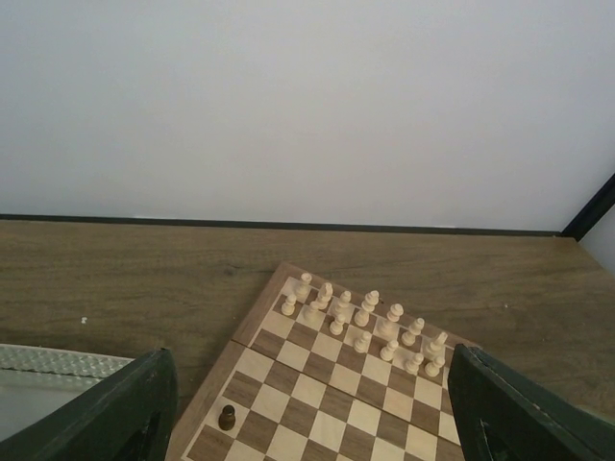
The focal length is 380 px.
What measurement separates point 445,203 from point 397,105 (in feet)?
0.799

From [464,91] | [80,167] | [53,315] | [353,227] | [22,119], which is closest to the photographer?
[53,315]

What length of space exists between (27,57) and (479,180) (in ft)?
2.248

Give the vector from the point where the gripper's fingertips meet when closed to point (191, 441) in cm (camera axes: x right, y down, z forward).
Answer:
(-10.6, 14.8, 23.3)

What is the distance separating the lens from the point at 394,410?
0.392m

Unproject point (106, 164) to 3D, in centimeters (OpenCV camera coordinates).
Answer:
(-28.1, -9.5, 51.1)

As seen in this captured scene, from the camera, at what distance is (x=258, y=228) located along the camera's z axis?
2.051 ft

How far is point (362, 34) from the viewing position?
0.467 metres

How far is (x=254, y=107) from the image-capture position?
0.502m

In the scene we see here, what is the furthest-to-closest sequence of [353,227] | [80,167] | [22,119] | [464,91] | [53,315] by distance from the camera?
[353,227] → [464,91] → [80,167] → [22,119] → [53,315]

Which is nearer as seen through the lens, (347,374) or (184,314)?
(347,374)

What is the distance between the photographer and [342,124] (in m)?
0.547

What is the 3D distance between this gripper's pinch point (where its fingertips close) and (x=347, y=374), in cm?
34.1

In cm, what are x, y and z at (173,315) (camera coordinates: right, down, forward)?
(-16.4, 9.7, 44.7)

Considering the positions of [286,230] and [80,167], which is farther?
[286,230]

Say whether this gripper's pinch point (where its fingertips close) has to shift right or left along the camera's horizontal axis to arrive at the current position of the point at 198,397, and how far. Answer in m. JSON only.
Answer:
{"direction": "left", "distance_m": 0.109}

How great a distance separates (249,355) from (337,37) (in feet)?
1.283

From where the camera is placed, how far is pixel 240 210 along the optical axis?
615 millimetres

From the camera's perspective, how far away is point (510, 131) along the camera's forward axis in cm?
62.3

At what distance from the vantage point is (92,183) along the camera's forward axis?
52.5cm

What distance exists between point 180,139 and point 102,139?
0.318 ft

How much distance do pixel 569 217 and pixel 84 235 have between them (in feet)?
3.080

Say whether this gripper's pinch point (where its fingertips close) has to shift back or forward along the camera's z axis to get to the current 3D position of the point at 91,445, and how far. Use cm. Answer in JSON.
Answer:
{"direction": "back", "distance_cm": 3.5}

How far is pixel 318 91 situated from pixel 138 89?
226mm

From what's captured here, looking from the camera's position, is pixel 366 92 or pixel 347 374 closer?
pixel 347 374

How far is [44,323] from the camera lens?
0.403 m

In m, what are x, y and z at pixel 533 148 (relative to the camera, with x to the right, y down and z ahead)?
(0.395, -0.152, 0.662)
